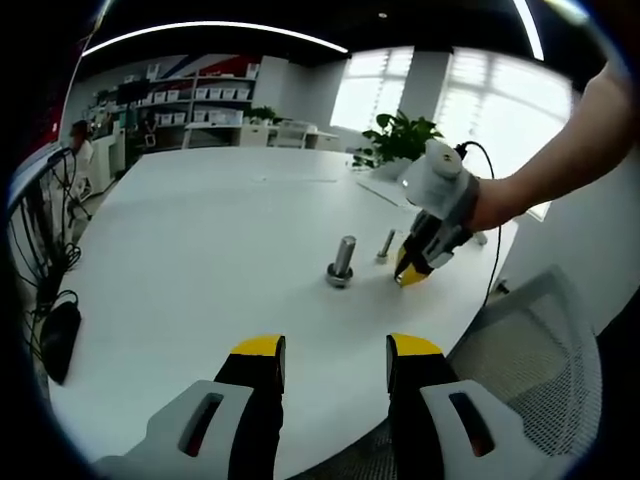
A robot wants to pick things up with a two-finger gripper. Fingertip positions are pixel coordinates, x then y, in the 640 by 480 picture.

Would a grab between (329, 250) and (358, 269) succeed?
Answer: Yes

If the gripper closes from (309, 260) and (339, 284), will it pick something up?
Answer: No

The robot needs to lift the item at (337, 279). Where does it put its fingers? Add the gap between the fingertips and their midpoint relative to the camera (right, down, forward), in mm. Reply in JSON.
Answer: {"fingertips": [[319, 256], [365, 262]], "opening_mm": 61, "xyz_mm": [13, 21, 267]}

